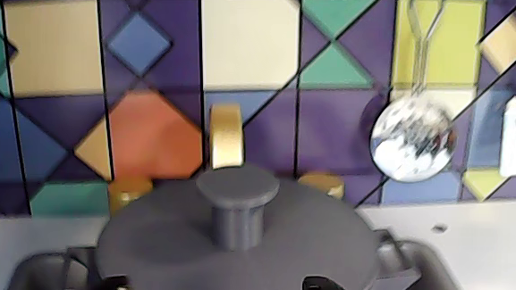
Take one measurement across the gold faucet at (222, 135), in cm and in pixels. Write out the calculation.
Physical size ≈ 1.6 cm
Edge pixels: (208, 136), (243, 135)
Size in the image = √((243 - 208)² + (136 - 135)²) = 35 px
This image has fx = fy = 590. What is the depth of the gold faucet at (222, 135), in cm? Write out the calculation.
Distance from the camera = focal length · physical size / size in the image = 590 · 1.6 / 35 = 27.0 cm
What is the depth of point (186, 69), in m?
0.328
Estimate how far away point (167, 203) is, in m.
0.221
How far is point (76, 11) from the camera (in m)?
0.310
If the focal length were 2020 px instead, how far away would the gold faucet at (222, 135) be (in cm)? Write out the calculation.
Distance from the camera = focal length · physical size / size in the image = 2020 · 1.6 / 35 = 92.3 cm
